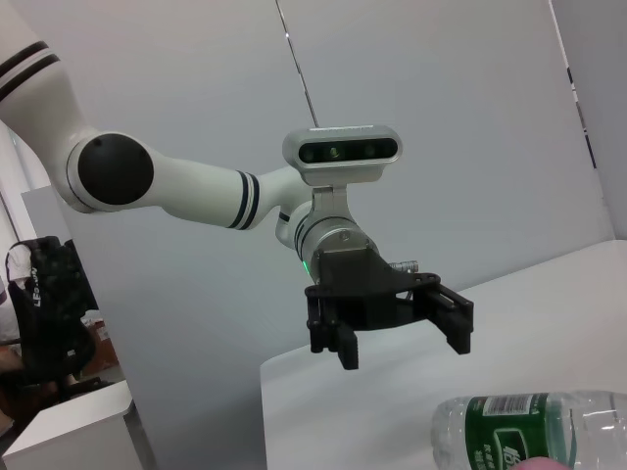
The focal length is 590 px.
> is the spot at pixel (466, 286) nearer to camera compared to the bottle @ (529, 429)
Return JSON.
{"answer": false}
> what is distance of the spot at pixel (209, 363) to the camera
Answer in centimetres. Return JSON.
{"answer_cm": 93.4}
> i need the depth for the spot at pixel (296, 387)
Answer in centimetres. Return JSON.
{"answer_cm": 76.0}
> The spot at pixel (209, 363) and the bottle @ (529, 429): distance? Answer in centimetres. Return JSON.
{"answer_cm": 64.2}
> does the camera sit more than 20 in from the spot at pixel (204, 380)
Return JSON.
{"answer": true}
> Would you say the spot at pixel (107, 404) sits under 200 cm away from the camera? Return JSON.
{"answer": true}
